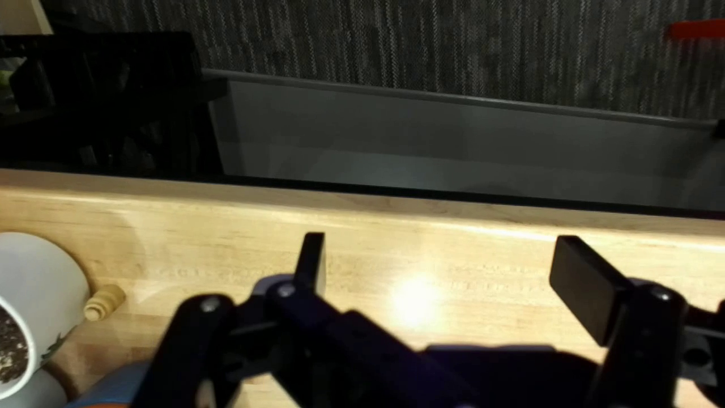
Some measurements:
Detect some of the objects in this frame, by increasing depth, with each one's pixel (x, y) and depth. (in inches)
- white ceramic pot: [44, 290]; 9.1 in
- small wooden peg: [109, 297]; 10.2 in
- red plastic object: [710, 24]; 41.3 in

